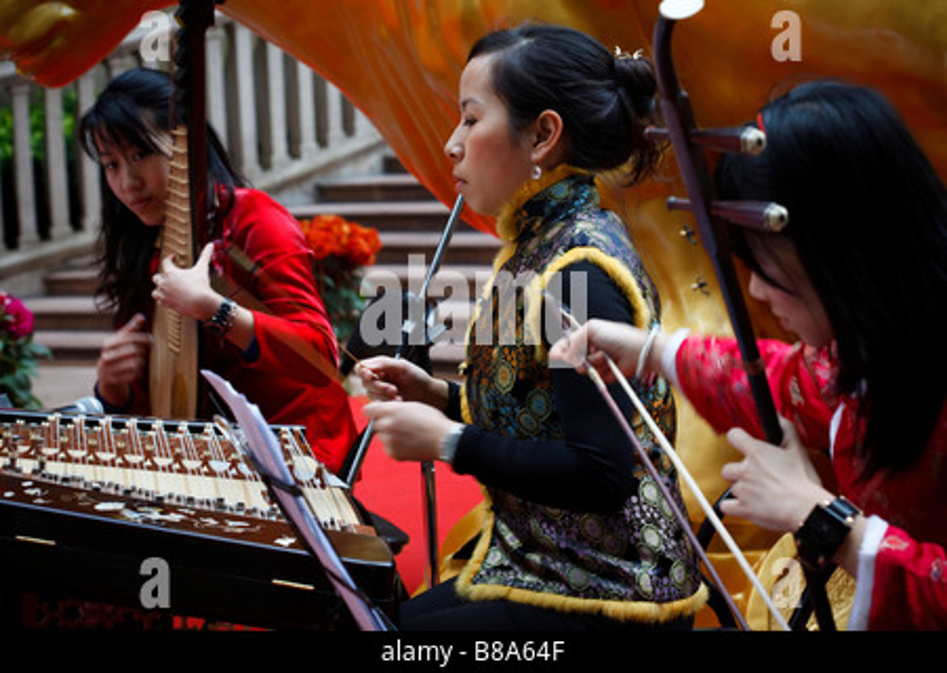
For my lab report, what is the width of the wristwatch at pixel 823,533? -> 0.04 m
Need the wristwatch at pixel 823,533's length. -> 0.07 m
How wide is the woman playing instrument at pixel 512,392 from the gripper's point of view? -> 0.36 m
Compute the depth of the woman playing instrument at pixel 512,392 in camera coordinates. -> 1.97 m
